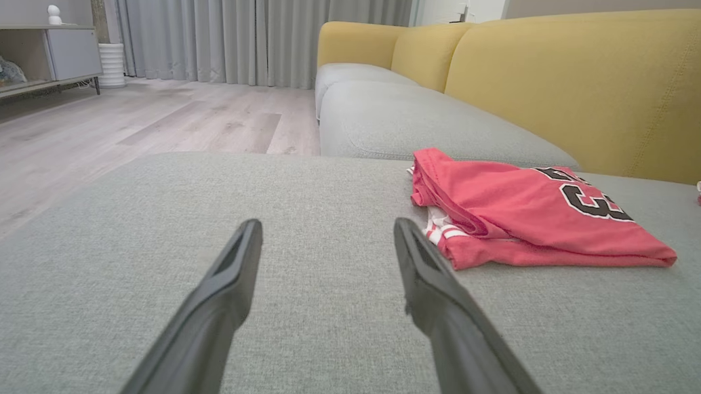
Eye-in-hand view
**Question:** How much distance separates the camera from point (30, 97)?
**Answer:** 2182 mm.

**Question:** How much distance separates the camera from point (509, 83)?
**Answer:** 1164 mm.

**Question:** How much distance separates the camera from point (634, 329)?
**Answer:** 235 mm.

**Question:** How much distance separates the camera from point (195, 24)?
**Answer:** 3306 mm.

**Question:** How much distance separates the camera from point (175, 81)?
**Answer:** 3375 mm.

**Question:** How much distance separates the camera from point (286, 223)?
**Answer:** 302 mm.

